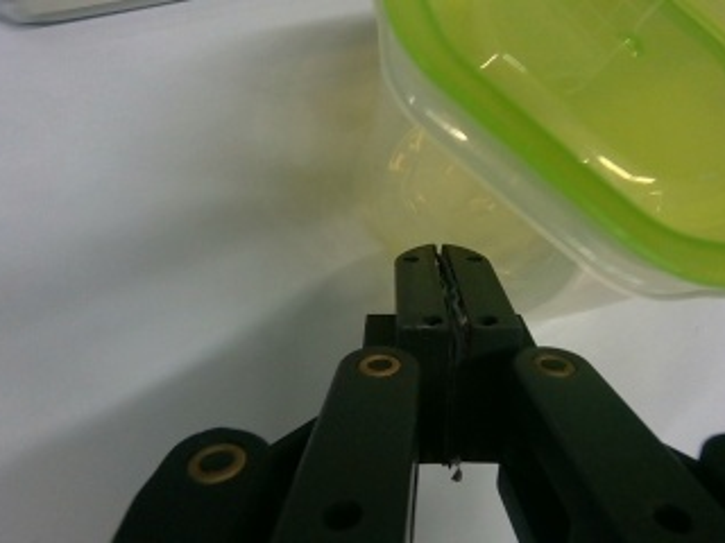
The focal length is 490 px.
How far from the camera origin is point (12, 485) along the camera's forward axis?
0.309 ft

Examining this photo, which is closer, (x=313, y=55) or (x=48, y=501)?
(x=48, y=501)

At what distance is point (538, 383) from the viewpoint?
6.7 centimetres

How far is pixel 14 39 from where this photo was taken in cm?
12.9

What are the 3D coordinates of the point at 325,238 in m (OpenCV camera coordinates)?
(-0.009, -0.009, 0.129)

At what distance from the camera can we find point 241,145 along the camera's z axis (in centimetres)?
13.3

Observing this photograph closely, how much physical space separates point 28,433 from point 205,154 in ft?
0.24

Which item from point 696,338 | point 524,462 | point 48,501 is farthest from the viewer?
point 696,338

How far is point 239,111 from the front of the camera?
0.450ft

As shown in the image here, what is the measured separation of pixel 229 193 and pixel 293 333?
0.131 feet

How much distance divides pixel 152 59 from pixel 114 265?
6.1cm

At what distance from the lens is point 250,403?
0.358 ft

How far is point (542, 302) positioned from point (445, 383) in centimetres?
6.3

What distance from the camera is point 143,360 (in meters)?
0.11

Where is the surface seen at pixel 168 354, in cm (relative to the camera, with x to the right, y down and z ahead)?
(-4.2, 1.8, 10.9)

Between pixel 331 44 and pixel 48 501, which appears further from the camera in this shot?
pixel 331 44

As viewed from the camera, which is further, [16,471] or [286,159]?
[286,159]

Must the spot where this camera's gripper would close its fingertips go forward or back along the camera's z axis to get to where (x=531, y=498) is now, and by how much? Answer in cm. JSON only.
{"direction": "back", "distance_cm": 4.5}

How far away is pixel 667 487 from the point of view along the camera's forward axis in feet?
0.16

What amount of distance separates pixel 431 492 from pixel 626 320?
3.09 inches

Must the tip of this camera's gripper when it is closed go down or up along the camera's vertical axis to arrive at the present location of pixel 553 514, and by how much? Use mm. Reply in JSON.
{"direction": "down", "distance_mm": 24}

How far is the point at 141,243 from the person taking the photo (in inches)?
4.60

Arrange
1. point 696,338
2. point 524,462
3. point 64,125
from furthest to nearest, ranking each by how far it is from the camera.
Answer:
point 696,338
point 64,125
point 524,462

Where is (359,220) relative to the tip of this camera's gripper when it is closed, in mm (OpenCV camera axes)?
(-17, -21, 20)

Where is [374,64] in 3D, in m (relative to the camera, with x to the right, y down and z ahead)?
(0.004, -0.066, 0.156)

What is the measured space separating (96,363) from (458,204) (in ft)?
0.31

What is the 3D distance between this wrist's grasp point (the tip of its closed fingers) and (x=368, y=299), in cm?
1.9
